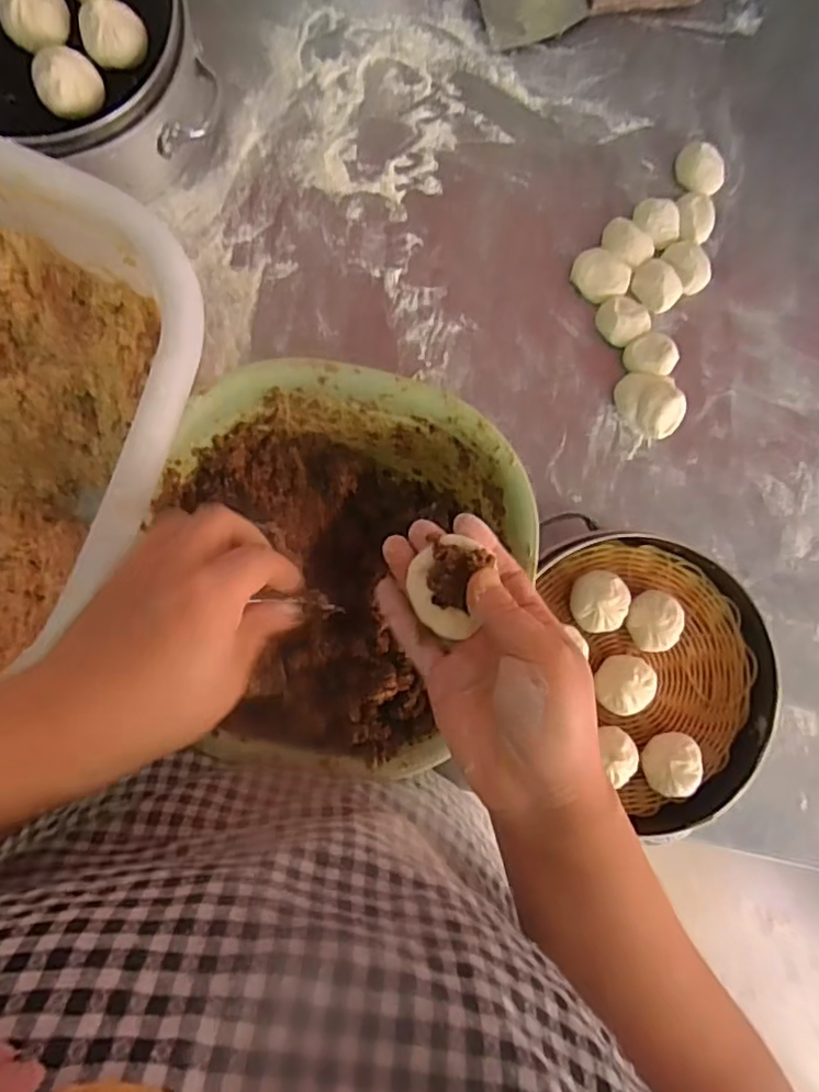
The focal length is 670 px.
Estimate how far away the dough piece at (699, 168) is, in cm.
53.3
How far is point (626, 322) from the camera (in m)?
0.51
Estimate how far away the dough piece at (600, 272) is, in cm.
51.7
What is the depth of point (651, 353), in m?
0.50
